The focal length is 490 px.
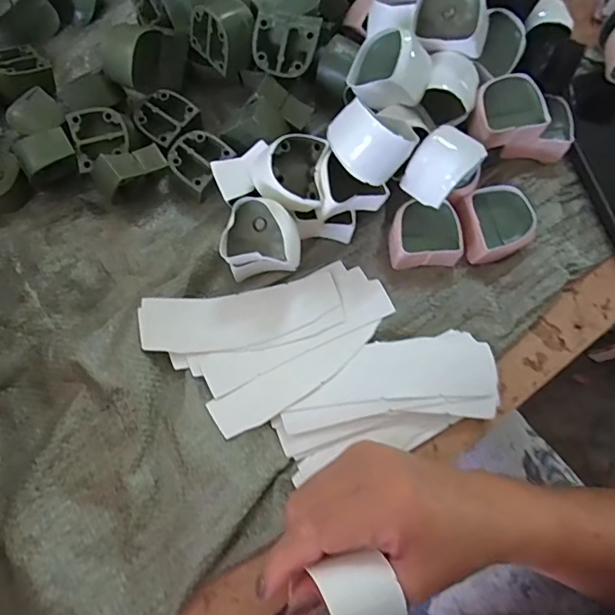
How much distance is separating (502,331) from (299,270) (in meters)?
0.145

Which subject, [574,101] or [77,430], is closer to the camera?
[77,430]

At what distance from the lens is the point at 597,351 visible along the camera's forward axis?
3.468 feet

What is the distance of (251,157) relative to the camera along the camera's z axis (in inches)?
13.06

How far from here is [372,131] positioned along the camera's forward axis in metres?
0.285

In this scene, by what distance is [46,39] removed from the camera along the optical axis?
15.88 inches

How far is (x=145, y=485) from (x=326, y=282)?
17.7 centimetres

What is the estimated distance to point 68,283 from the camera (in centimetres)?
33.9

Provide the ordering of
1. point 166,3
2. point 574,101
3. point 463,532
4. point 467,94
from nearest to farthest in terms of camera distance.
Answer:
point 463,532, point 467,94, point 166,3, point 574,101

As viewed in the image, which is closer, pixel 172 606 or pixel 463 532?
pixel 463 532

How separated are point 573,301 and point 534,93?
14.8 cm

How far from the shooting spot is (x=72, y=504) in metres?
0.301

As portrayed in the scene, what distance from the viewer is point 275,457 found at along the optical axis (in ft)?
1.038

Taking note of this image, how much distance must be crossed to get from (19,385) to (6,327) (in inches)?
1.67

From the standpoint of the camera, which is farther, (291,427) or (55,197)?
(55,197)

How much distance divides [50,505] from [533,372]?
319 millimetres

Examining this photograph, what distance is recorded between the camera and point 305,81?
38.9cm

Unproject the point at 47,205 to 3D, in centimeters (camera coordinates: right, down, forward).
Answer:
(-20.3, -8.0, 36.1)

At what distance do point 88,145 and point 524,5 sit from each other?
32.8cm

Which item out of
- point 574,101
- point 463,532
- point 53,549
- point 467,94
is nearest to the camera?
point 463,532

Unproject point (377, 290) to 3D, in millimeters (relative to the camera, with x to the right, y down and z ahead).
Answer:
(48, -14, 350)

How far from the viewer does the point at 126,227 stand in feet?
1.145

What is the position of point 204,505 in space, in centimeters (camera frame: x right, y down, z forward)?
(-6.4, 11.6, 30.5)
